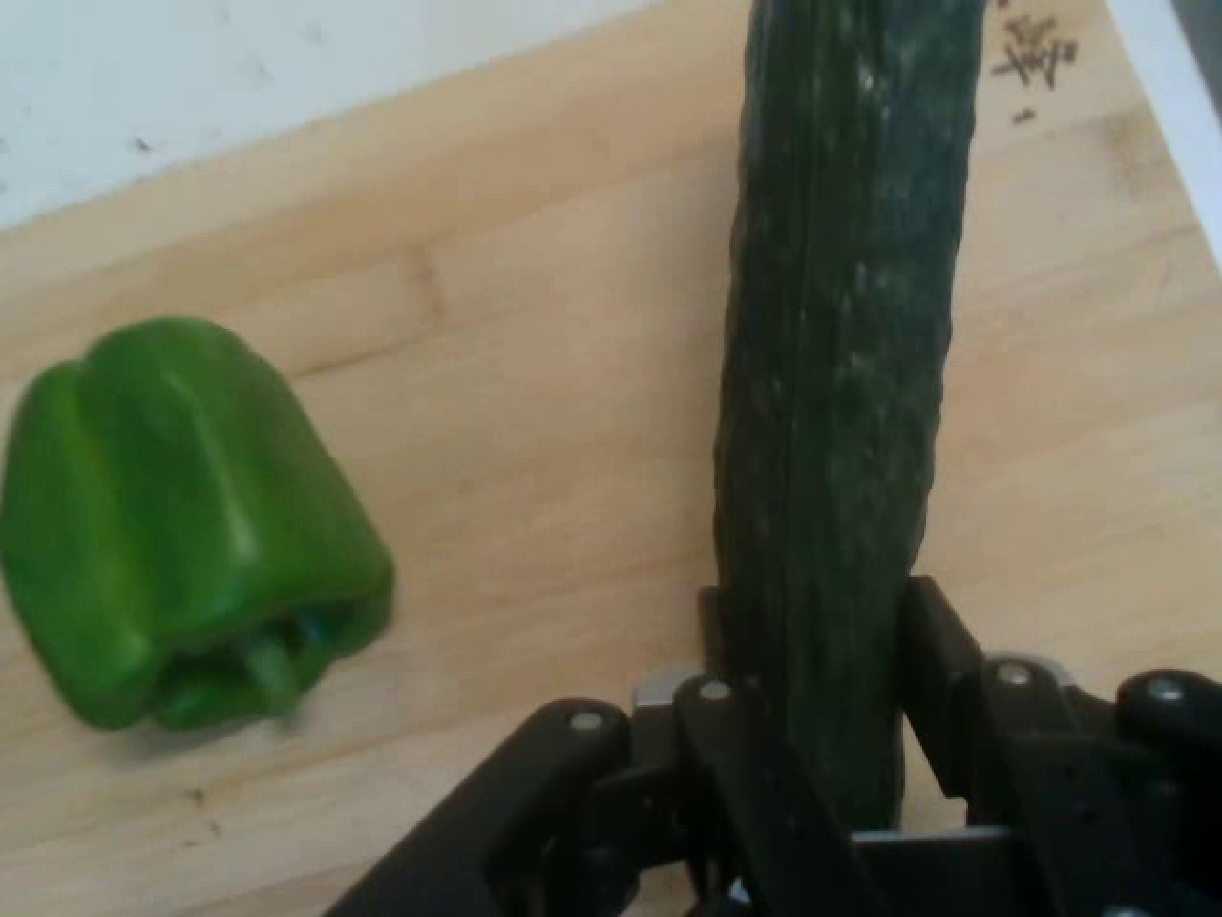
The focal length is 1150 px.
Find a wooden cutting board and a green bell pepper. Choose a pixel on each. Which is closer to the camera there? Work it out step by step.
Wooden cutting board: pixel (535, 383), depth: about 28.5 cm
Green bell pepper: pixel (182, 526), depth: about 22.9 cm
Compare the depths: 22.9 < 28.5
Closer: green bell pepper
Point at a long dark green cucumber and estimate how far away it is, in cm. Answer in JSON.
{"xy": [841, 344], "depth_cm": 16.5}
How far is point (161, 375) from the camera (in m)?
0.239
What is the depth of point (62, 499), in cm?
23.8
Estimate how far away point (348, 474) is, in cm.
28.8
